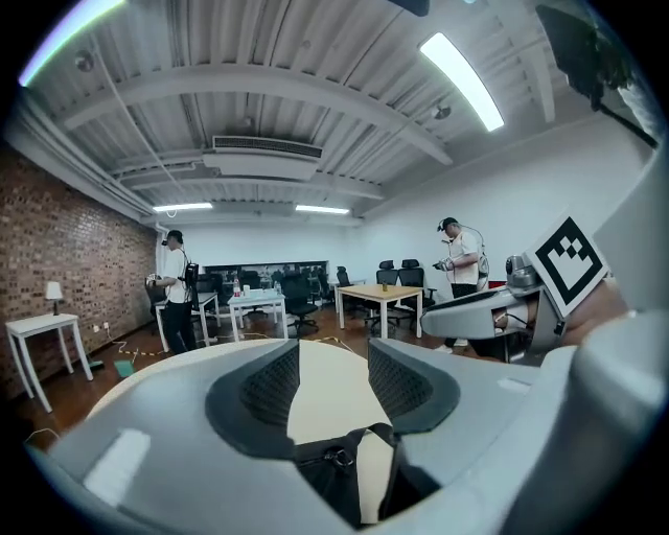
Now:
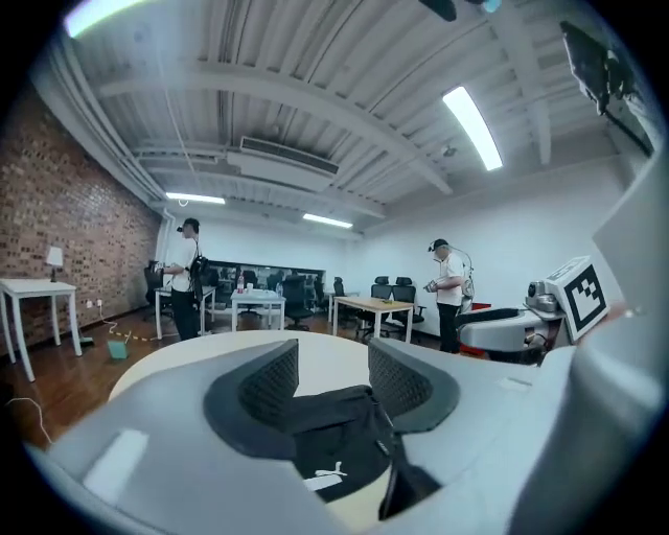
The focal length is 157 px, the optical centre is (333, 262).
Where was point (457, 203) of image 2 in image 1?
[459, 173]
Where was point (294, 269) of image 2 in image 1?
[296, 263]
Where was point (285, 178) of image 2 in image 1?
[268, 170]
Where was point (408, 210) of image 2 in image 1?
[406, 187]
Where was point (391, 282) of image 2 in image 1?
[396, 266]
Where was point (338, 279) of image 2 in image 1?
[341, 268]
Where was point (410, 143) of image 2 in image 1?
[397, 113]
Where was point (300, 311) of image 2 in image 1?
[303, 307]
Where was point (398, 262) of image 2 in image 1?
[403, 244]
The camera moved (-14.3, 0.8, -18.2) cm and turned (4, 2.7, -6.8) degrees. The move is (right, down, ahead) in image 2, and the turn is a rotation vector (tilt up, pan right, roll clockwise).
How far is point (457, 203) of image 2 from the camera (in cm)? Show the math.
Match in image 1: (459, 173)
Lens distortion: too large to triangulate
Estimated depth: about 232.9 cm
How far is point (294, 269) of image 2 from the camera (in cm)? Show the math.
Match in image 1: (296, 263)
Lens distortion: small
With the camera's turn undone = (296, 263) rotated by (-4, -2.7, 6.8) degrees = (288, 269)
Parallax in x = 288 - 294 = -6 px, too small to triangulate
Estimated depth: about 455.6 cm
